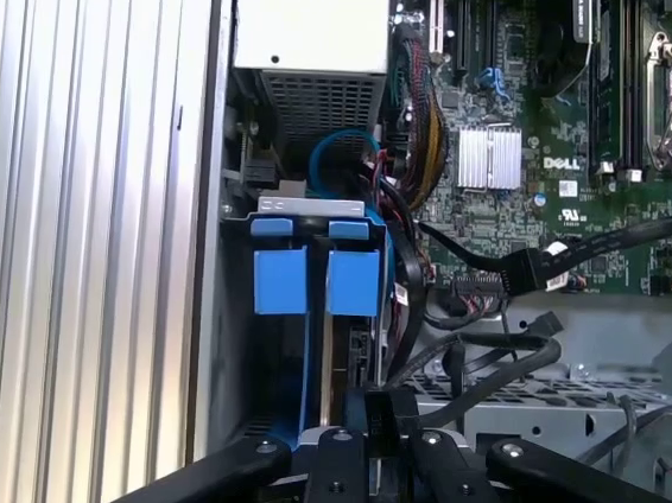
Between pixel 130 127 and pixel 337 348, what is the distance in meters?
0.266

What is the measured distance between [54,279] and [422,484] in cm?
33.9

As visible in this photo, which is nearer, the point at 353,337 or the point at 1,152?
the point at 353,337

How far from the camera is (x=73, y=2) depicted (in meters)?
0.368

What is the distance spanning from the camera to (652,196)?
1.089ft

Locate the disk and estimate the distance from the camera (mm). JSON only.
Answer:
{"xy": [354, 285], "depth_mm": 192}

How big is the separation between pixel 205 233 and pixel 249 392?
12.6cm

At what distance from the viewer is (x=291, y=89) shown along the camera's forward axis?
20.6cm

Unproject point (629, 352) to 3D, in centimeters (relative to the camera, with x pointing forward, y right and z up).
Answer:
(33.6, 21.4, -7.4)

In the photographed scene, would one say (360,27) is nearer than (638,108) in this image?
Yes

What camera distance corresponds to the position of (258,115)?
0.222 metres

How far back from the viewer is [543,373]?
333mm

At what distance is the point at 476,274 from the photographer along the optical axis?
326mm

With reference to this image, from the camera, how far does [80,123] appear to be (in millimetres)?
360

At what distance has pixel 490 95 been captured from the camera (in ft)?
1.104

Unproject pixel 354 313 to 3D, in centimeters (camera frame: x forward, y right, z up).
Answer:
(19.1, 0.7, -2.5)

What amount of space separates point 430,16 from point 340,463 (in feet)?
1.060
